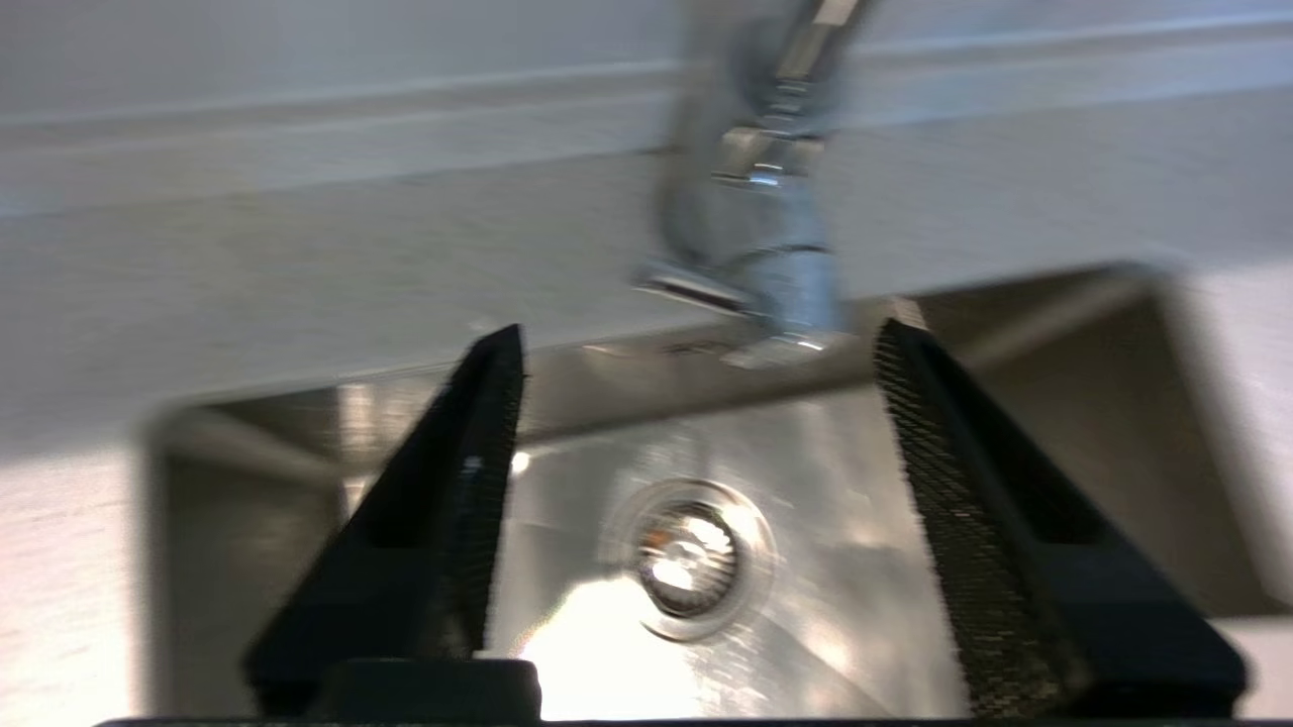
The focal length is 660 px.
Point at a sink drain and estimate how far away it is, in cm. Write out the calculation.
Pixel: (689, 538)
Opposite edges: (655, 485), (732, 622)
Span in pixels = √((732 - 655)² + (622 - 485)²) = 157 px
True span ≈ 12.2 cm
Depth = focal length × true span / span in pixels = 660 × 12.2 / 157 = 51.3 cm
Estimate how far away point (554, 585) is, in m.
0.499
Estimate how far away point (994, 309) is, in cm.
41.1
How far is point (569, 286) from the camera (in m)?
0.332
